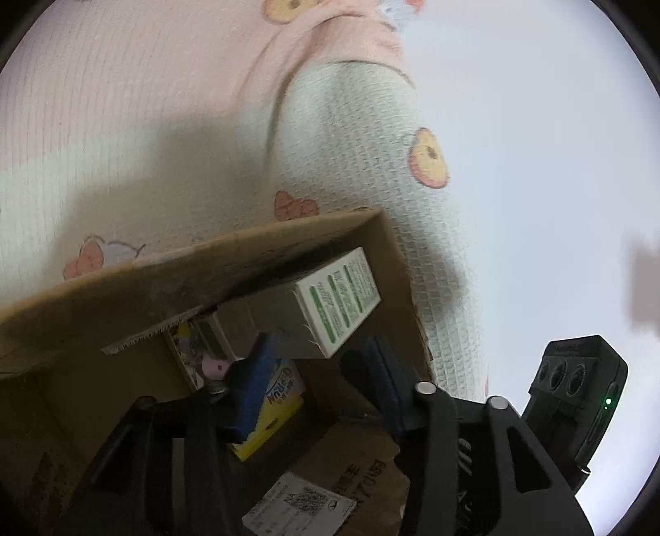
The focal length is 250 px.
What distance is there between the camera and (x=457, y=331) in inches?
9.69

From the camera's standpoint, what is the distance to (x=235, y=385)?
0.077m

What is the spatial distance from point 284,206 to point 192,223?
117mm

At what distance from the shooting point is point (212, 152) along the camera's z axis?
27.3 cm

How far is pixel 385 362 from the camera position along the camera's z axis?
92 millimetres

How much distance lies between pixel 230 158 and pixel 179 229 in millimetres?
113

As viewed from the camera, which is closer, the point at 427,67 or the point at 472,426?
the point at 472,426

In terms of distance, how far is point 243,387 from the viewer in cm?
7.7

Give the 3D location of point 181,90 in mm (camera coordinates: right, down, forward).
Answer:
(-175, -219, 207)

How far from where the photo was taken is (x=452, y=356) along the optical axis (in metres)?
0.246

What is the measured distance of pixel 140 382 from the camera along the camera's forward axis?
207 millimetres

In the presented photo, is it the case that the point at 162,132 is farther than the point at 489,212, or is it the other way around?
the point at 489,212

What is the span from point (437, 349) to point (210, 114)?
386 millimetres

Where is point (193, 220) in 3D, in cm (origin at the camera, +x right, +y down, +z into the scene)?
(-16.1, -6.2, 27.0)

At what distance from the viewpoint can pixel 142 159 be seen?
8.36 inches

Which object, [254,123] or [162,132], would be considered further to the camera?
[254,123]

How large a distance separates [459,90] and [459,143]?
0.082 meters
